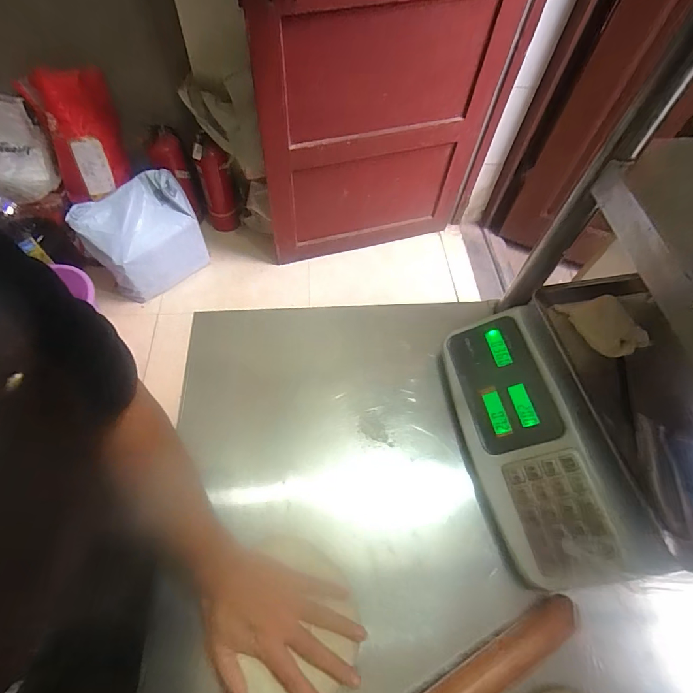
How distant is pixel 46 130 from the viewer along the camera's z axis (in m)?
1.301

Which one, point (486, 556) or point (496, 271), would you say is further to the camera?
point (496, 271)

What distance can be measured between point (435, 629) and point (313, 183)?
133.5 centimetres

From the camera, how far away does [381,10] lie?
3.180 ft

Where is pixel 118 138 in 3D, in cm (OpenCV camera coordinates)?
(-80.4, -73.5, 134.4)

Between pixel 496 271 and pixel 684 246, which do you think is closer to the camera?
pixel 684 246

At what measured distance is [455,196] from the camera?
1640mm

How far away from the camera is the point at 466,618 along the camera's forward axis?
1.542 ft

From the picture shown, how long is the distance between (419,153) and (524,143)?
1.257ft

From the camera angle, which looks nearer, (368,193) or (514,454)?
(514,454)

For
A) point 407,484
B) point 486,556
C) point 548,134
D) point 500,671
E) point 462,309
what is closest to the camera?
point 500,671

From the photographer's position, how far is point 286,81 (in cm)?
114.0

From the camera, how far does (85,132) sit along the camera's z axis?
1.297 meters

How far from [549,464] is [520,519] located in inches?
2.81

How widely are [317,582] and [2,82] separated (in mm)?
1749

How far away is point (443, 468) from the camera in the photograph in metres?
0.552

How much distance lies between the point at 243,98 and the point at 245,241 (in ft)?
1.970

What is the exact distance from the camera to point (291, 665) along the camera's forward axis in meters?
0.410

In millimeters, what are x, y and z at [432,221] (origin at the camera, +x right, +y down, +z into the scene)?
(358, -538, 1726)

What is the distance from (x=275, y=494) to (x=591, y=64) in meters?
1.428

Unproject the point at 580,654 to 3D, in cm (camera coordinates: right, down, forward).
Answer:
(23.0, 30.4, 43.5)

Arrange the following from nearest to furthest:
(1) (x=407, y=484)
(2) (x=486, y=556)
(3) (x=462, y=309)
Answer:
1. (2) (x=486, y=556)
2. (1) (x=407, y=484)
3. (3) (x=462, y=309)

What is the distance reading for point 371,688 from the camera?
44.7 cm
